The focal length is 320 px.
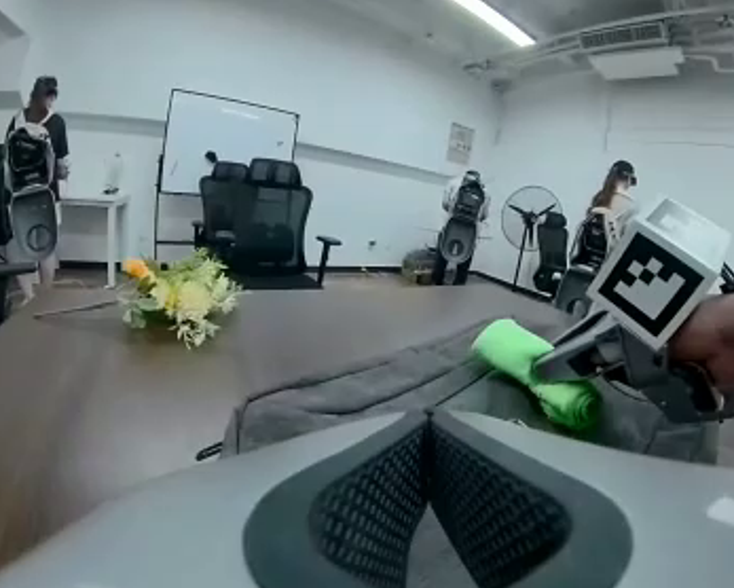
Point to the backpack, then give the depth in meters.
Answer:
(356, 388), 0.301 meters

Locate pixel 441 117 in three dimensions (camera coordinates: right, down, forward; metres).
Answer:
(0.926, -2.331, 3.737)

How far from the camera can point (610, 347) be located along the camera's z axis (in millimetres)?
200

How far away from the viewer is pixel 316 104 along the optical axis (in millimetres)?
3073

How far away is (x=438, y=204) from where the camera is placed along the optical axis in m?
4.235

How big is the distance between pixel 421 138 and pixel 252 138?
6.923 ft

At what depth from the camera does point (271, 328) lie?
53.1 cm

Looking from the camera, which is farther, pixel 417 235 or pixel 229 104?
pixel 417 235

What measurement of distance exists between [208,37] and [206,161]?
49.65 inches

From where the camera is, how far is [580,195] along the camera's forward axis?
3.161m

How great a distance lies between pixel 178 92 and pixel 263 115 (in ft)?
2.546

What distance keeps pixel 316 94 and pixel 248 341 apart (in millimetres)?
3383

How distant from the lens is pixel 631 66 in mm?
2033

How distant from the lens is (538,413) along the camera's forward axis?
28.8 cm

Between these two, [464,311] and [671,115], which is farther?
[671,115]

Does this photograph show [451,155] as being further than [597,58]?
Yes

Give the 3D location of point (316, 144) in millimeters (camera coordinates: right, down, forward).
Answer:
(-583, -1590, 3239)

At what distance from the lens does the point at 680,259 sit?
0.132 meters
